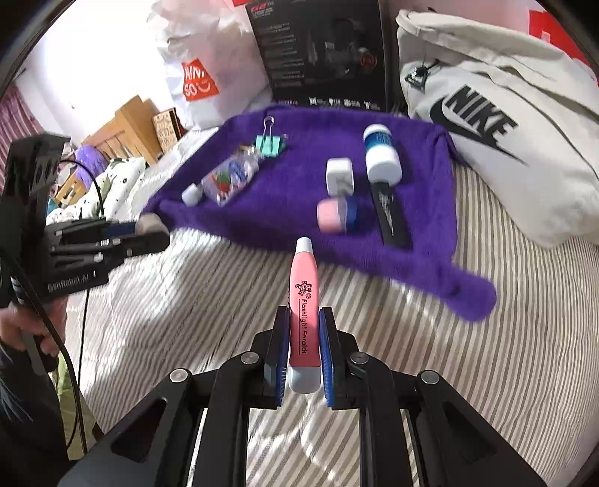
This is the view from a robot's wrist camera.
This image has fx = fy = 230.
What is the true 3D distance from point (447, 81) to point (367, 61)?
About 125 mm, straight-line.
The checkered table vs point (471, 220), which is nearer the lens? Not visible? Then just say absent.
absent
